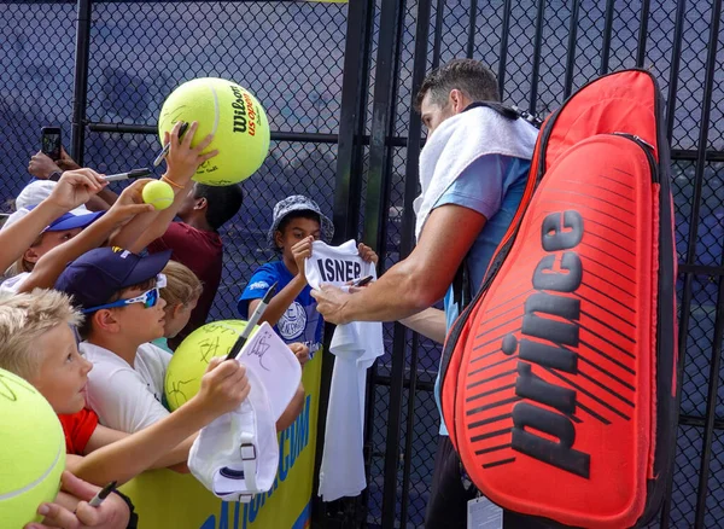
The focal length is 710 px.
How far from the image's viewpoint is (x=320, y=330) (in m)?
3.21

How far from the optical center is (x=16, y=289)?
210 cm

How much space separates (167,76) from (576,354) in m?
10.7

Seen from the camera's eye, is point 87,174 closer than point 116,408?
No

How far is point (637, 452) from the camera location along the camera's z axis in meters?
1.18

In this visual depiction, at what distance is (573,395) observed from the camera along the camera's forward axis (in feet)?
4.01

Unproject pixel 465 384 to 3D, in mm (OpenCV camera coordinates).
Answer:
(195, 227, 1342)

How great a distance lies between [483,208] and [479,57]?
6.75 metres

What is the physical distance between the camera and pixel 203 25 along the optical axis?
34.9ft

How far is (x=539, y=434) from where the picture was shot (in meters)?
1.23

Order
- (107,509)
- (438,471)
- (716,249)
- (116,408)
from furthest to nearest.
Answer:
(716,249) → (438,471) → (116,408) → (107,509)

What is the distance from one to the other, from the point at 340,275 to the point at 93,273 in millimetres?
1149

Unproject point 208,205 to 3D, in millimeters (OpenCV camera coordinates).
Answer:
(-727, -277, 3350)

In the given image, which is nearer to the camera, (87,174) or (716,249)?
(87,174)

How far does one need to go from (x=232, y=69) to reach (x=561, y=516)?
947 cm

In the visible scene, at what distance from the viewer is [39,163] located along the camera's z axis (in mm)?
3363

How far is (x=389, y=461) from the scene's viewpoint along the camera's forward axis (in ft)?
10.9

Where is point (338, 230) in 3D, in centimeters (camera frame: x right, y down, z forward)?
(-10, -15, 314)

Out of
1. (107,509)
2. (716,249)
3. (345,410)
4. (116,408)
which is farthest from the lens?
(716,249)

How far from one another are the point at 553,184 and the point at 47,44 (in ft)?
37.1

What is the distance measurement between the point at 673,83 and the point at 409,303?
1.95m

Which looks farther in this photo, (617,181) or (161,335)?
(161,335)

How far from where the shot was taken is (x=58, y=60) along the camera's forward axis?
11.6m
